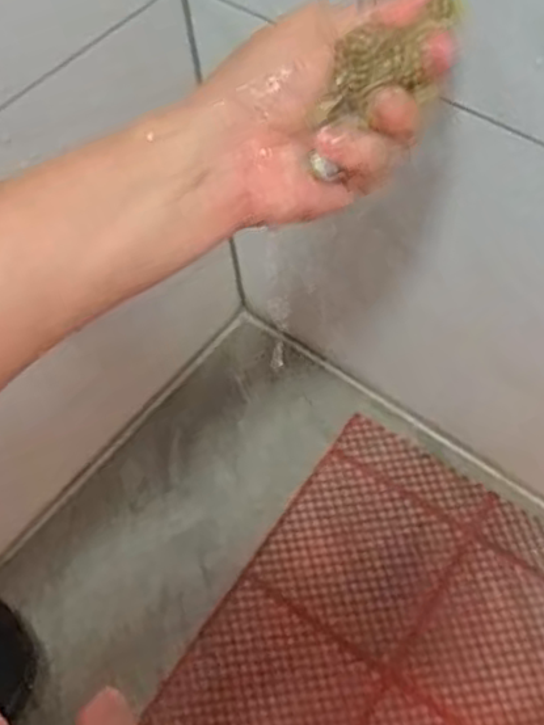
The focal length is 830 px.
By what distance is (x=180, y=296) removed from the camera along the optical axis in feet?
2.459

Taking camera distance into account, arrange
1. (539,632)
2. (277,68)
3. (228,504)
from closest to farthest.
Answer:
(277,68) → (539,632) → (228,504)

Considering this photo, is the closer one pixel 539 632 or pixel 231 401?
pixel 539 632

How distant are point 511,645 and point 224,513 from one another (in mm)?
262

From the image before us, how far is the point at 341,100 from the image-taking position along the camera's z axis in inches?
13.22

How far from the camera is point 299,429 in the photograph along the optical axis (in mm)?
789

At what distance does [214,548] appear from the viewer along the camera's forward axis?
2.431 ft

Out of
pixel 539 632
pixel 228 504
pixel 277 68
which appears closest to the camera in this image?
pixel 277 68

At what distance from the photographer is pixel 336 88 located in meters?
0.333

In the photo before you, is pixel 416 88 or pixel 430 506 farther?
pixel 430 506

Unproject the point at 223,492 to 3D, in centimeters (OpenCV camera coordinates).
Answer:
(-4.3, 11.5, 76.3)

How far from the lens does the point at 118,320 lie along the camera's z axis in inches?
27.27

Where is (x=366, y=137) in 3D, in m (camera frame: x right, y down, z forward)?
(0.040, -0.096, 0.344)

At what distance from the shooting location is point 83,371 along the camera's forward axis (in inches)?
27.04

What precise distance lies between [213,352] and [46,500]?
20.5cm

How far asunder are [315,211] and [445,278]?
27.5 cm

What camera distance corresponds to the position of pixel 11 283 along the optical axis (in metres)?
0.301

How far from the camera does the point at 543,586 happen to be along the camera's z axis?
0.704 m

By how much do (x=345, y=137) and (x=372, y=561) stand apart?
47.4cm

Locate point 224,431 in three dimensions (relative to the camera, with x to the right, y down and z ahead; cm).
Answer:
(-4.4, 6.3, 78.6)

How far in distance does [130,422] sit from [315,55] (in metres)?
0.519

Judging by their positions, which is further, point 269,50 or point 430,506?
point 430,506

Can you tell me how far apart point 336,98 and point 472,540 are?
19.38 inches
